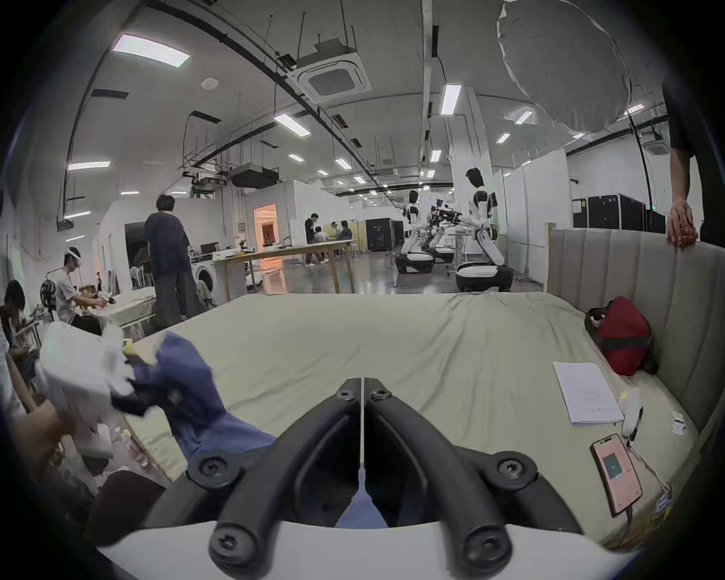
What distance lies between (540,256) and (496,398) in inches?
118.70

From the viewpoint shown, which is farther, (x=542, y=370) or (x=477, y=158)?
(x=477, y=158)

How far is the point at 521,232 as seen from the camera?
9.045 feet

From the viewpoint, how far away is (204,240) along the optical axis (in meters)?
6.158

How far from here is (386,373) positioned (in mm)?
490

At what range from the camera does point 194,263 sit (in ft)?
8.181

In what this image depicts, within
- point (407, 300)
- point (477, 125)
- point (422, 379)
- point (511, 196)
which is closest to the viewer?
point (422, 379)

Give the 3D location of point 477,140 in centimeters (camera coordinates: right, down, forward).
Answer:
(318.8, -415.3, 441.9)

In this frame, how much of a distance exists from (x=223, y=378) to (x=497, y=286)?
8.490ft

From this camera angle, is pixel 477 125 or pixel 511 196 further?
pixel 477 125

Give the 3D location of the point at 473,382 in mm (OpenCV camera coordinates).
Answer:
(247, 205, 410)

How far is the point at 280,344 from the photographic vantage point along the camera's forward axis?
0.683m

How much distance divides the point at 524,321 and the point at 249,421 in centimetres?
88.7

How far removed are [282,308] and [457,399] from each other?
3.147 ft

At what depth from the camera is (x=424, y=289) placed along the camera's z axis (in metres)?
2.967

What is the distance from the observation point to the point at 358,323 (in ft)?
2.693

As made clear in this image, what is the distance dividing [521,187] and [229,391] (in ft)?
12.897

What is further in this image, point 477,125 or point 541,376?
point 477,125

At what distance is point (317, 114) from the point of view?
3576mm

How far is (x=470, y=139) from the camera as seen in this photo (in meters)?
4.491

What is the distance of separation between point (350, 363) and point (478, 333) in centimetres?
41.9

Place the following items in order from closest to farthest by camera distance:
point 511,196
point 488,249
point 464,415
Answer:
point 464,415
point 488,249
point 511,196

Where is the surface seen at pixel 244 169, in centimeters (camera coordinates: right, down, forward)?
(-370.0, -378.0, 534.8)
